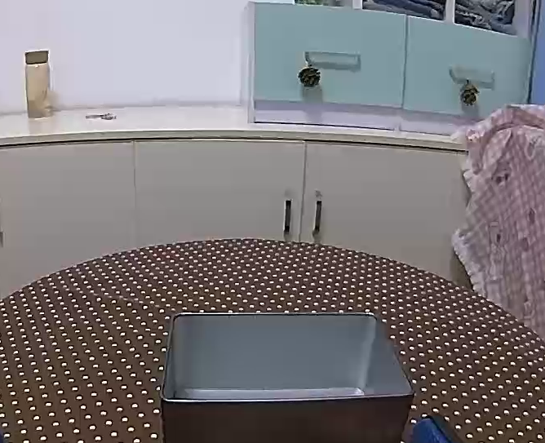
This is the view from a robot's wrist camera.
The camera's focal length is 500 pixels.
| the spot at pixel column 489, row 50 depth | 117 centimeters |
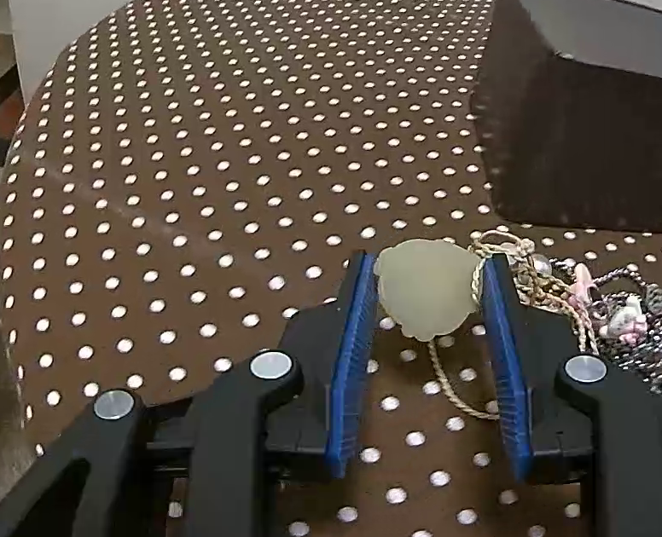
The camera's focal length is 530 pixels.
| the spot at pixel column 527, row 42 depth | 16 centimeters |
